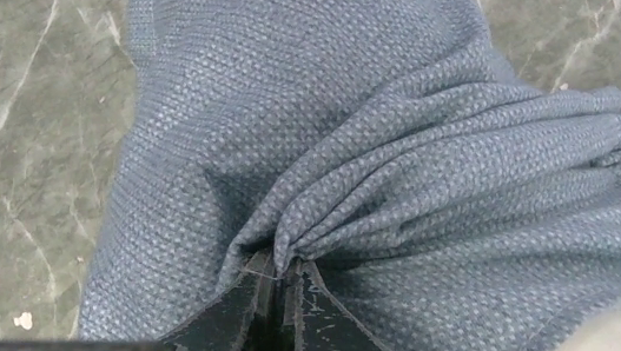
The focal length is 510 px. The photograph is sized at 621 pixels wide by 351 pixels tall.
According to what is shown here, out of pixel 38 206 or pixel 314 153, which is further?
pixel 38 206

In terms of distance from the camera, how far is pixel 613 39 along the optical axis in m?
0.43

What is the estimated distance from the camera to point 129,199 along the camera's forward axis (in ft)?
0.50

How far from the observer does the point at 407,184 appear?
143 millimetres

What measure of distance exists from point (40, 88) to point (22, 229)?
0.359 feet

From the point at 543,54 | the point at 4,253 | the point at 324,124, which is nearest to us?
the point at 324,124

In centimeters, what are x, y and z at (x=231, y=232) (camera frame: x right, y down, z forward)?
(-2.2, 1.6, 14.3)

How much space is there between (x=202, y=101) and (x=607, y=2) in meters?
0.42

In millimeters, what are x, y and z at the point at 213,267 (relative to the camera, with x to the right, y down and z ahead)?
(-26, 25, 137)

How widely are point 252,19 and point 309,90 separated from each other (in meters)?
0.03

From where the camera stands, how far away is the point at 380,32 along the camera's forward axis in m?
0.17

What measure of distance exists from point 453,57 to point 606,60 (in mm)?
328

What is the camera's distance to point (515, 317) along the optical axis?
0.13 metres

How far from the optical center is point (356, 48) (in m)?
0.16

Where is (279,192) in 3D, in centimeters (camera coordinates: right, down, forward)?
(-0.8, 0.5, 14.0)

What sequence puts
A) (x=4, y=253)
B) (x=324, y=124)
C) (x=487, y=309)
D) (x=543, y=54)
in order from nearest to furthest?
(x=487, y=309), (x=324, y=124), (x=4, y=253), (x=543, y=54)

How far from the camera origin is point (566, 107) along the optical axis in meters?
0.18

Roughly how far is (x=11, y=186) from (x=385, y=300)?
1.086 ft

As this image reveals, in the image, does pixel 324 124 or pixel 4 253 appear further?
pixel 4 253

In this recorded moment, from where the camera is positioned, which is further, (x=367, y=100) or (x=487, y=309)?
(x=367, y=100)

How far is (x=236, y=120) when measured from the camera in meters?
0.15

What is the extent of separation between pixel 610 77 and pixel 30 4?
0.47 meters

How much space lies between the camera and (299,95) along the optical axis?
15.3 centimetres
